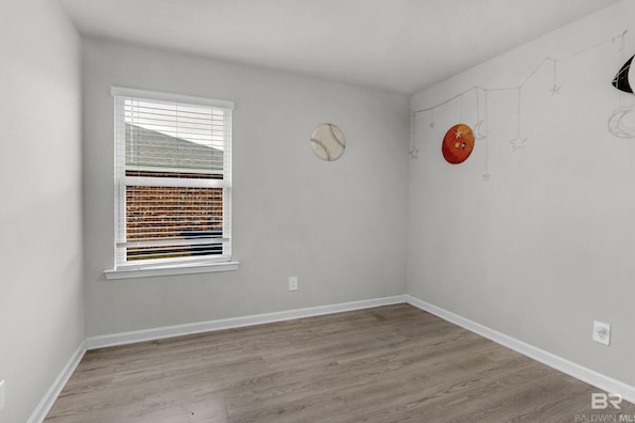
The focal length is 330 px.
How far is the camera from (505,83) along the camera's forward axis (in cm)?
280

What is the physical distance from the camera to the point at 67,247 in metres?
2.28

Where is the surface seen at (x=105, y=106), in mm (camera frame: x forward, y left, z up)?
(2685, 1694, 839)

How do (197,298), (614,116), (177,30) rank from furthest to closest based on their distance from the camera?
(197,298)
(177,30)
(614,116)

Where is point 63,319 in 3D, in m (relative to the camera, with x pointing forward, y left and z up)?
(2.21, 1.67, -0.71)

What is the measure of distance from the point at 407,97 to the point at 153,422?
3800 millimetres

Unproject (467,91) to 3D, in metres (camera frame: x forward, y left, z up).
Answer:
(3.15, -1.43, 1.14)

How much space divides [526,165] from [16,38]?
3277 millimetres

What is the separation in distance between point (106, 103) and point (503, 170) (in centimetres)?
331

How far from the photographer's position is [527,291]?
8.61ft

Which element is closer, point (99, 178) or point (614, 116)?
point (614, 116)

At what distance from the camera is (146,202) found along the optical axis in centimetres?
285

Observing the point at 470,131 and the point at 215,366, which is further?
the point at 470,131

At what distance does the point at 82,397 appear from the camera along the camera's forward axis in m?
2.02

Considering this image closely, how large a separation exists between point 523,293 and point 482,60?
2.04 metres

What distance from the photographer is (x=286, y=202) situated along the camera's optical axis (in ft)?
10.9

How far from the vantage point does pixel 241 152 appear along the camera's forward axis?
3126 millimetres

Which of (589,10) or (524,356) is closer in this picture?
(589,10)

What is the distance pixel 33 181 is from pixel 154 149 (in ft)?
3.78

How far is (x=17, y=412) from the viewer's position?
1.56 m

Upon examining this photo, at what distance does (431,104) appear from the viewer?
3599 millimetres

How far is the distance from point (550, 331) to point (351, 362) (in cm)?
149

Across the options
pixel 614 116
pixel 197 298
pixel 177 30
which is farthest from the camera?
pixel 197 298
